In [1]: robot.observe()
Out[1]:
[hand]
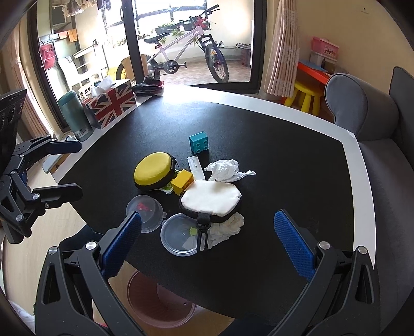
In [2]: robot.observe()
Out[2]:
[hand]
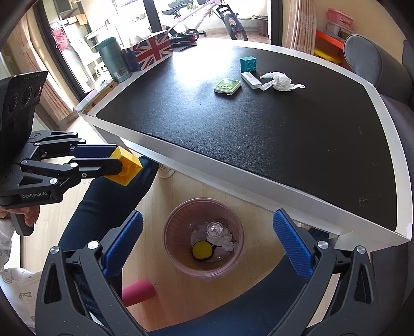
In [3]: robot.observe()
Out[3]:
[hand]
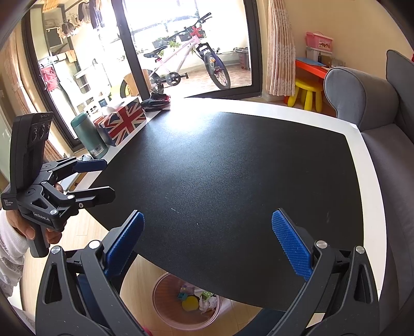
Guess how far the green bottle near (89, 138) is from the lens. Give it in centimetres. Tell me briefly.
About 38.5 cm.
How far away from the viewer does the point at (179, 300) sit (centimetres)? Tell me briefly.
Roughly 45.7 cm from the viewpoint.
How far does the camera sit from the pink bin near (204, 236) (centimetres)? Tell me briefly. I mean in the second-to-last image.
I'd estimate 54.9 cm.
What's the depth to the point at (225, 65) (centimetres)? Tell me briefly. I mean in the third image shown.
Depth: 235.6 cm.
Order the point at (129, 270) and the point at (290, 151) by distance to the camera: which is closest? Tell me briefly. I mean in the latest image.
The point at (290, 151), I think.
